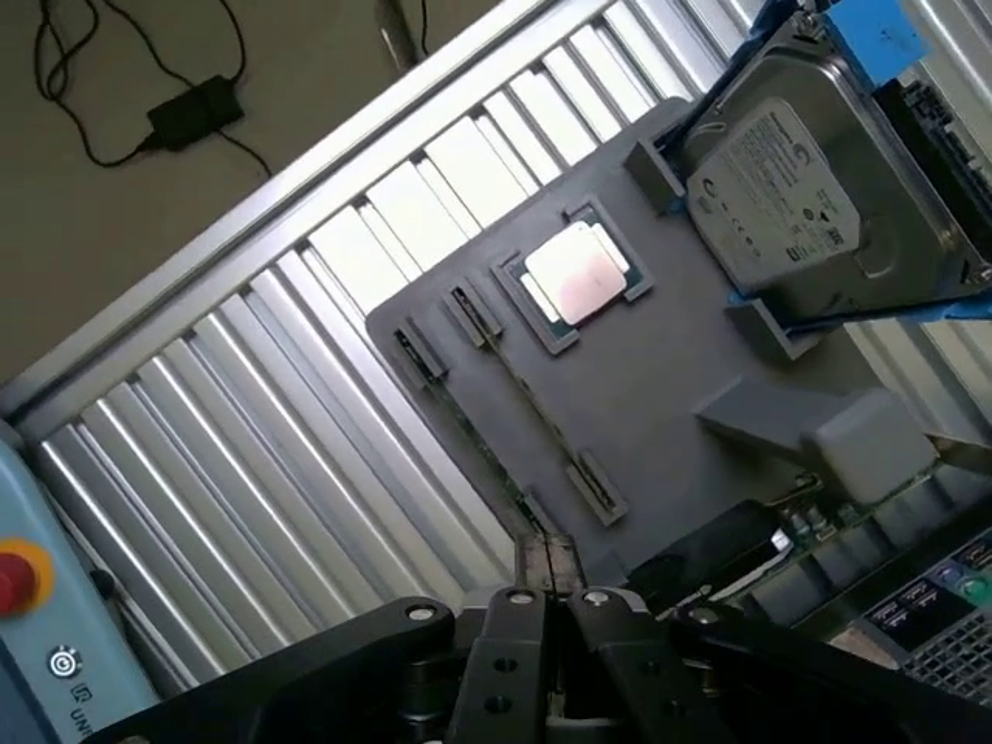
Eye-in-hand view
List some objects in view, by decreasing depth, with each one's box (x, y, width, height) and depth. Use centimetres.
1. black power adapter: [147, 76, 96, 76], 115.9 cm
2. gray plastic tray: [367, 101, 512, 483], 32.2 cm
3. CPU processor: [521, 222, 108, 104], 30.6 cm
4. silver hard drive: [666, 16, 323, 305], 21.4 cm

